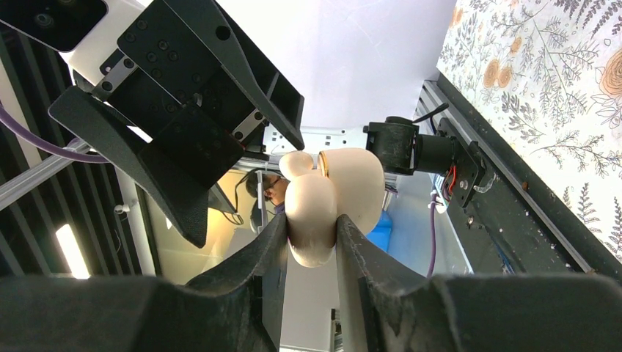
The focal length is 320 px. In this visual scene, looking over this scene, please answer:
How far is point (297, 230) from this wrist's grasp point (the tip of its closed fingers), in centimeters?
1.8

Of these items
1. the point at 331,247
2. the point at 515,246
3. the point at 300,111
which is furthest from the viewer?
the point at 515,246

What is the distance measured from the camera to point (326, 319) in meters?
2.30

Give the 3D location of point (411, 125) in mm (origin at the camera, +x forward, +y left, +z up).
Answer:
(502, -155, 87)

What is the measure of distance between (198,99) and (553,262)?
335 millimetres

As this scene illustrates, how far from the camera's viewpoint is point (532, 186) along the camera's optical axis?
335mm

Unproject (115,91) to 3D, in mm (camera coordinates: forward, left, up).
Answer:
(199, 126, 56)

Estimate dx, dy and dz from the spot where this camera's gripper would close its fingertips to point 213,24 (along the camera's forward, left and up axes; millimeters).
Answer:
(22, 54, 103)

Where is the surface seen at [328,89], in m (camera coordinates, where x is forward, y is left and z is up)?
(0.791, -0.037, 0.224)

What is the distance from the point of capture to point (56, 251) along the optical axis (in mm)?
2289

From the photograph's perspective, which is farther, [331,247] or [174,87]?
[174,87]

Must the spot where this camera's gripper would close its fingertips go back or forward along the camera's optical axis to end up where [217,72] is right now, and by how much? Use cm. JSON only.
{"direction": "forward", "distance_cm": 5.7}

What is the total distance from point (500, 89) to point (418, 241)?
34.0cm

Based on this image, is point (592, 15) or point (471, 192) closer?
point (592, 15)

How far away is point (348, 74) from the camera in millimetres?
766

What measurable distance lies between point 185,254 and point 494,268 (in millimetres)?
3665

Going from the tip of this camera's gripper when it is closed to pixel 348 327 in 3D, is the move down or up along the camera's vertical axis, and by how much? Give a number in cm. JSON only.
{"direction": "down", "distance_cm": 2.3}

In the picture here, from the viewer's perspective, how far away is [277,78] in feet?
0.65

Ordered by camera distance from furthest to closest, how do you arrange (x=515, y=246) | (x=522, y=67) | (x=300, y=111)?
(x=522, y=67)
(x=515, y=246)
(x=300, y=111)

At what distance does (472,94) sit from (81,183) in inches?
112.58

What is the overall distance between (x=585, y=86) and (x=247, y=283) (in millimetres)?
352

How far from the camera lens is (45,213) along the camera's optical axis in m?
2.15

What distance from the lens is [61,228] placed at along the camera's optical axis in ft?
7.58

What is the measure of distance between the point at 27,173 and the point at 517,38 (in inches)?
40.24

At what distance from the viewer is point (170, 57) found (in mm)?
192

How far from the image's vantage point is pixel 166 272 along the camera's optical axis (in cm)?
372.1
